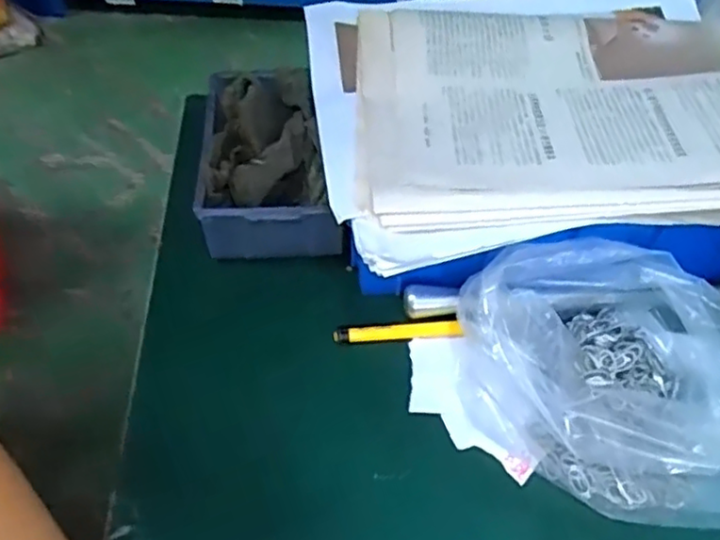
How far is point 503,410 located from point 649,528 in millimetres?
100

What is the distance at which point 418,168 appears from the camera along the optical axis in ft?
1.193

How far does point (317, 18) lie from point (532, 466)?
31.5 centimetres

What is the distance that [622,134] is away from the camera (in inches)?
14.66

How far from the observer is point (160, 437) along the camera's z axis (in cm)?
37.8

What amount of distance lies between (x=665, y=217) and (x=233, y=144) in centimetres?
29.0

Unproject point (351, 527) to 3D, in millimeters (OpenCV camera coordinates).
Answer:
(-4, 136, 354)

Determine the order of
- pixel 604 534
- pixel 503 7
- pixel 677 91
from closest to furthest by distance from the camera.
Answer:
pixel 604 534
pixel 677 91
pixel 503 7

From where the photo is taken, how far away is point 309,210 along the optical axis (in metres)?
0.413

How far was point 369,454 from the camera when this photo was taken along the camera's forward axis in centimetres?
37.4

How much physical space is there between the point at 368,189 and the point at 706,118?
0.688ft

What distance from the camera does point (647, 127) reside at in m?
0.377

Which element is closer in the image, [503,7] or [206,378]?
[206,378]

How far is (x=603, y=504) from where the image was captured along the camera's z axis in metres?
0.356

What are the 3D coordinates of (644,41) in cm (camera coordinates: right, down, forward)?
(20.0, -16.1, 43.9)

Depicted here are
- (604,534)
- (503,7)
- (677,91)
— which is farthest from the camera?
(503,7)

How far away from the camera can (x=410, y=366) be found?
407 mm

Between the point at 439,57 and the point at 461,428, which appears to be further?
the point at 439,57

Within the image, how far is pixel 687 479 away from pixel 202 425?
0.276 metres

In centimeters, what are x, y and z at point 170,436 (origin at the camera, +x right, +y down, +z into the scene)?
(-10.5, 9.2, 37.9)

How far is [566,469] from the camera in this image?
0.364 m

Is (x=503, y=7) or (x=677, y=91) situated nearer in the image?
(x=677, y=91)

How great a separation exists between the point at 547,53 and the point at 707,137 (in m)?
0.121
